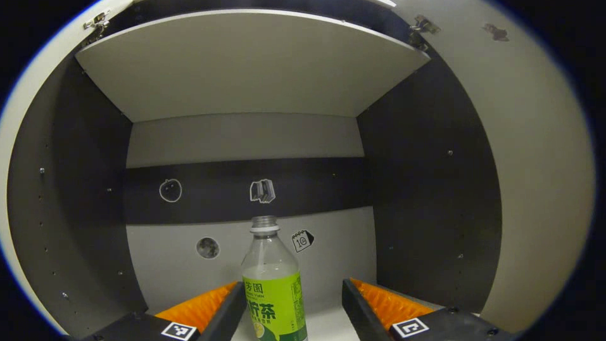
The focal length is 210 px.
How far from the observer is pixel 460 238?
0.196 m

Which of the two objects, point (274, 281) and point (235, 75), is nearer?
point (274, 281)

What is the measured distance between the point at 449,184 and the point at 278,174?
0.279 m

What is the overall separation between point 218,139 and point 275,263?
0.272 metres

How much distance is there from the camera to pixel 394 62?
0.253 metres

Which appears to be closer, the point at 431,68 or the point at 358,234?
the point at 431,68

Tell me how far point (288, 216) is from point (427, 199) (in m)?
0.235

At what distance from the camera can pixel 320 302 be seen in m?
0.318

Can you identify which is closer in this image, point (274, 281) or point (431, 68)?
point (274, 281)

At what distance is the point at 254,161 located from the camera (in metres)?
0.351

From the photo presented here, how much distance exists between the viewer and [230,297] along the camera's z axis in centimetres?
11.7

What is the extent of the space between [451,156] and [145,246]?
1.676ft

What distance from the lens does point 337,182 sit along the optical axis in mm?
389

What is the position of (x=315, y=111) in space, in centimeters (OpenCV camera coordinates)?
(2.8, -14.0, 41.1)

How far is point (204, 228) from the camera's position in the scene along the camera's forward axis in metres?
0.297

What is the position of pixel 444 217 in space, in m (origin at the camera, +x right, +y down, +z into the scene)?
(0.204, 0.070, 0.230)

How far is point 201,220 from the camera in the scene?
11.78 inches
